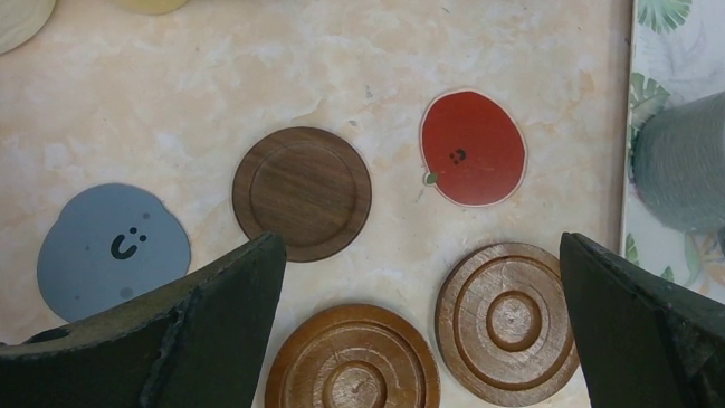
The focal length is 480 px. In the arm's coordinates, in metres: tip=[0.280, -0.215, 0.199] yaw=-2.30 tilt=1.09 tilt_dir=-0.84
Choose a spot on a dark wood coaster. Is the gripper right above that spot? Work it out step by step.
Dark wood coaster: pixel (502, 322)
Going straight down, the gripper lands at: (360, 262)
Gap right in the picture ≈ 0.097 m
Gap up in the picture ≈ -0.039 m
Picture right, in the arm's axes = (cos(yaw), sin(yaw)) = (cos(-2.30), sin(-2.30)) = (-0.666, -0.746)
Picture up, in the arm's axes = (-sin(yaw), cos(yaw)) = (0.746, -0.666)
Move = gap right · picture right + gap up · picture up = 0.097 · (-0.666, -0.746) + (-0.039) · (0.746, -0.666) = (-0.094, -0.046) m
Target = tip + move = (0.280, -0.215) + (-0.094, -0.046) = (0.186, -0.261) m
Distance to move = √((-0.094)² + (-0.046)²) = 0.105 m
Lined up (within 0.02 m)? 0.105 ≥ 0.02, so no
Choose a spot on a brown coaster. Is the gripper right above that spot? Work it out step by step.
Brown coaster: pixel (302, 193)
Going straight down, the gripper lands at: (360, 262)
Gap right in the picture ≈ -0.041 m
Gap up in the picture ≈ 0.044 m
Picture right, in the arm's axes = (cos(yaw), sin(yaw)) = (cos(-2.30), sin(-2.30)) = (-0.666, -0.746)
Picture up, in the arm's axes = (-sin(yaw), cos(yaw)) = (0.746, -0.666)
Move = gap right · picture right + gap up · picture up = -0.041 · (-0.666, -0.746) + 0.044 · (0.746, -0.666) = (0.060, 0.001) m
Target = tip + move = (0.280, -0.215) + (0.060, 0.001) = (0.340, -0.214) m
Distance to move = √(0.060² + 0.001²) = 0.060 m
Lined up (within 0.02 m)? 0.060 ≥ 0.02, so no
